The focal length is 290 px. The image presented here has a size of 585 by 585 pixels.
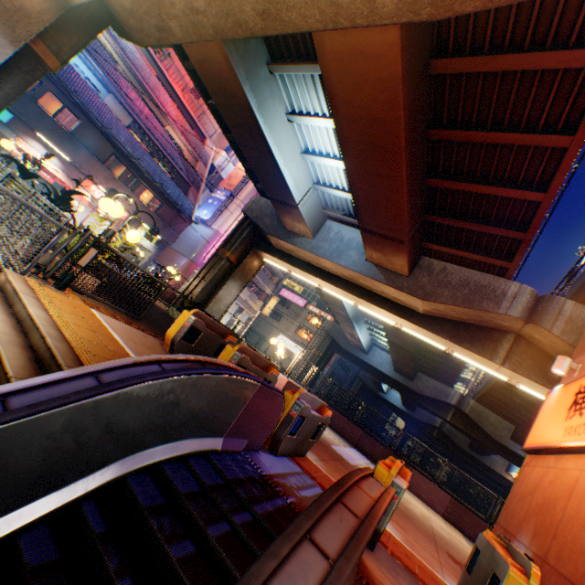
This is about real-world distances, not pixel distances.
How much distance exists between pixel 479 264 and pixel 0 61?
1761 cm

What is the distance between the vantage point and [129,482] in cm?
264

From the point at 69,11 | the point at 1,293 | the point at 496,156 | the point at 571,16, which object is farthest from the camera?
the point at 69,11

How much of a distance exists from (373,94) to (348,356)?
1263 inches

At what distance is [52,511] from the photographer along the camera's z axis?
7.37 ft

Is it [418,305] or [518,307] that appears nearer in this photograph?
[518,307]

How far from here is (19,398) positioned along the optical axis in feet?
6.67

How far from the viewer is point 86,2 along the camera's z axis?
321 inches

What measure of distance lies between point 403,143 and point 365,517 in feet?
26.6

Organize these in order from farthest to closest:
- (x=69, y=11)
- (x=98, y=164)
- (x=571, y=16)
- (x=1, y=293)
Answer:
(x=98, y=164) > (x=69, y=11) > (x=571, y=16) > (x=1, y=293)

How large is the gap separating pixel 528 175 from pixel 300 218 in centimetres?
917

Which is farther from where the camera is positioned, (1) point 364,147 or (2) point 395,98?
(1) point 364,147

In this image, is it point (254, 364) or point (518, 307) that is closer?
point (254, 364)

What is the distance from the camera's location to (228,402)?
359 centimetres

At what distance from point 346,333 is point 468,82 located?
84.9 feet

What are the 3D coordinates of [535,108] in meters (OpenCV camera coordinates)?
(5.66, -4.29, 6.82)

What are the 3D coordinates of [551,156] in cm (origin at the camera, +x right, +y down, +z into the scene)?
(664, -348, 749)

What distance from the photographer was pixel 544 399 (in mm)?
7402

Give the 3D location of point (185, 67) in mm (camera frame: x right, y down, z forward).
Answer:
(-4707, -9876, 12820)

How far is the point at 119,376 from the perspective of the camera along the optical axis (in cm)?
251

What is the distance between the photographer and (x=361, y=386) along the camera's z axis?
5872 centimetres

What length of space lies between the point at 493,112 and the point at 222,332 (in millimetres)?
9062

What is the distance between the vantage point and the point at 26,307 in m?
4.15
